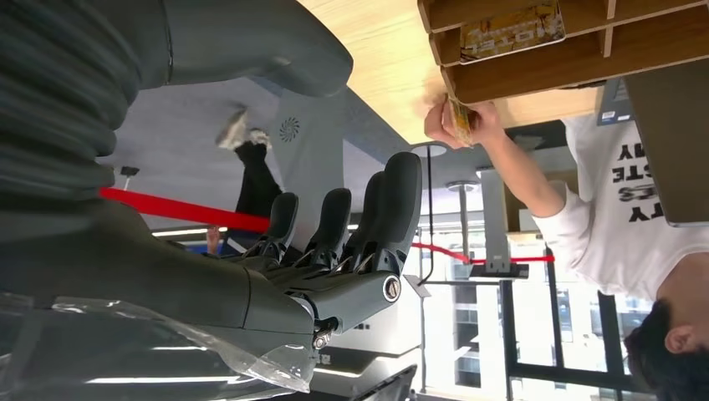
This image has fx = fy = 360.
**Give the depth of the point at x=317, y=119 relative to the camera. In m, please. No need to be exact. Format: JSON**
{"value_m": 1.27}

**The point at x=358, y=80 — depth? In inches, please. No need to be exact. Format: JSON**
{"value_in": 20}

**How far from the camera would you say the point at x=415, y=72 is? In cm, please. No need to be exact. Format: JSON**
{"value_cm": 47}

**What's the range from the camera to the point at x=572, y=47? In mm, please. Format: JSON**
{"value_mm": 240}

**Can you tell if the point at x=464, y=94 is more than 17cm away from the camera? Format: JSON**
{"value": true}

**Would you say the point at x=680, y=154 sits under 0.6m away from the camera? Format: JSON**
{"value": true}

